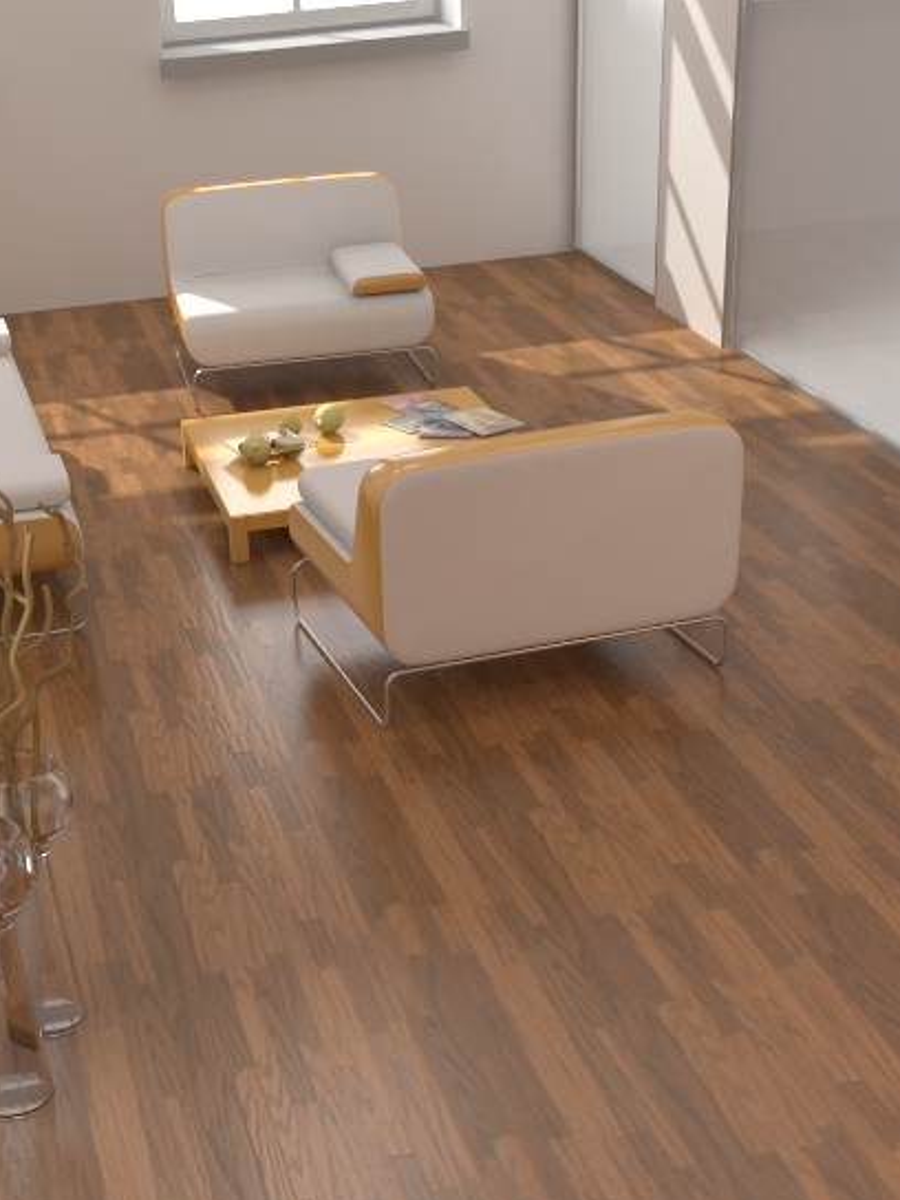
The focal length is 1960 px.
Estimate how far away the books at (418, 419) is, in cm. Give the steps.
Opposite edges: (383, 424), (453, 424)
True size ≈ 23.0 cm
Size in the image = 453 − 383 = 70 px
Depth = focal length × true size / size in the image = 1960 × 23.0 / 70 = 644.0 cm
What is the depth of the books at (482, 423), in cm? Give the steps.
Opposite edges: (448, 415), (524, 423)
True size ≈ 24.7 cm
Size in the image = √((524 − 448)² + (423 − 415)²) = 76 px
Depth = focal length × true size / size in the image = 1960 × 24.7 / 76 = 637.0 cm
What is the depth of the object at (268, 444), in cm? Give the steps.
Opposite edges: (238, 456), (306, 441)
True size ≈ 22.1 cm
Size in the image = √((306 − 238)² + (456 − 441)²) = 70 px
Depth = focal length × true size / size in the image = 1960 × 22.1 / 70 = 618.8 cm
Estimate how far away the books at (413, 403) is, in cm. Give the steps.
Opposite edges: (379, 404), (449, 402)
True size ≈ 23.3 cm
Size in the image = √((449 − 379)² + (404 − 402)²) = 70 px
Depth = focal length × true size / size in the image = 1960 × 23.3 / 70 = 652.4 cm
